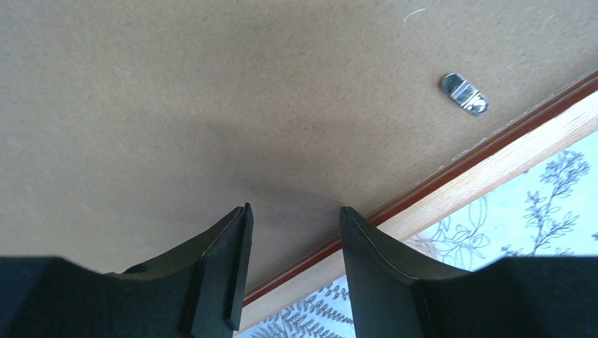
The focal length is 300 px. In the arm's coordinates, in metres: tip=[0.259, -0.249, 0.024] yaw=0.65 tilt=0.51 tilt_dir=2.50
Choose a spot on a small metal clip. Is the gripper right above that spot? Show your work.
Small metal clip: at (460, 89)
Where the gripper would land: (298, 204)
Gap right in the picture ≈ 0.066 m
Gap up in the picture ≈ 0.059 m
Picture right, in the arm's axes = (cos(yaw), sin(yaw)) = (cos(0.65), sin(0.65)) = (0.796, 0.605)
Picture up, in the arm's axes = (-sin(yaw), cos(yaw)) = (-0.605, 0.796)
Move = gap right × picture right + gap up × picture up = 0.066 × (0.796, 0.605) + 0.059 × (-0.605, 0.796) = (0.017, 0.087) m
Target = tip + move = (0.259, -0.249) + (0.017, 0.087) = (0.276, -0.162) m
Length of the move = √(0.017² + 0.087²) = 0.089 m
Lined up (within 0.02 m)? 0.089 ≥ 0.02, so no
